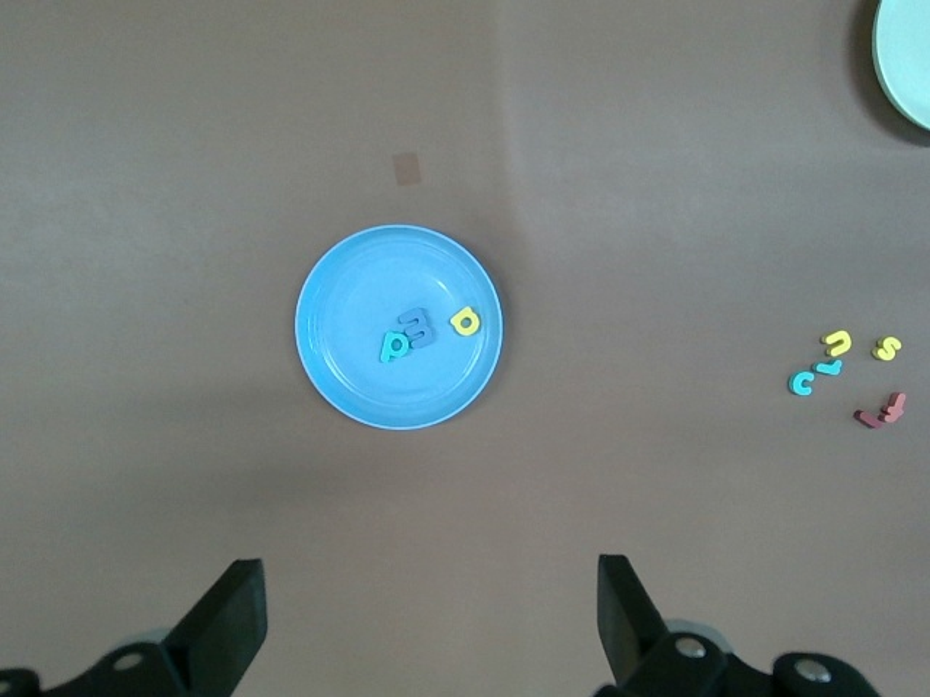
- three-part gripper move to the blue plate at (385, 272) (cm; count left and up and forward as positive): +7.2, +10.9, +39.8
